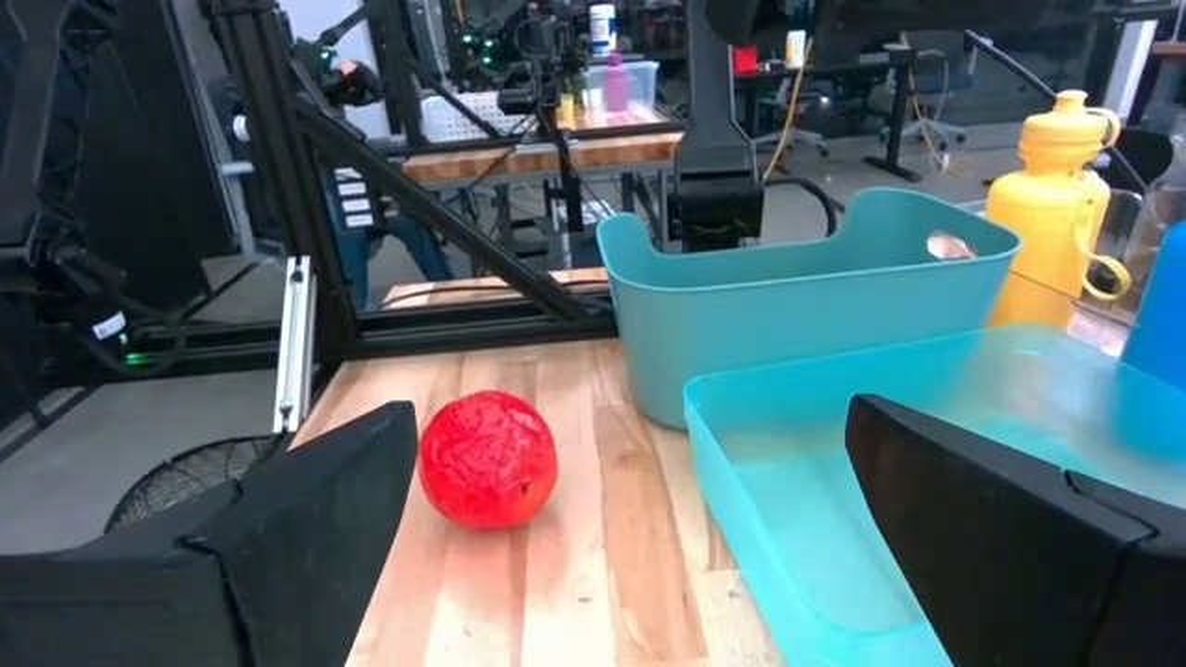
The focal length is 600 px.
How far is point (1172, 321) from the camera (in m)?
0.337
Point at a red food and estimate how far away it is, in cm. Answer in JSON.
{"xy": [488, 445], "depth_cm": 32.6}
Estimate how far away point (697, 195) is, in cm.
50.9
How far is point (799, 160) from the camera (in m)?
4.390
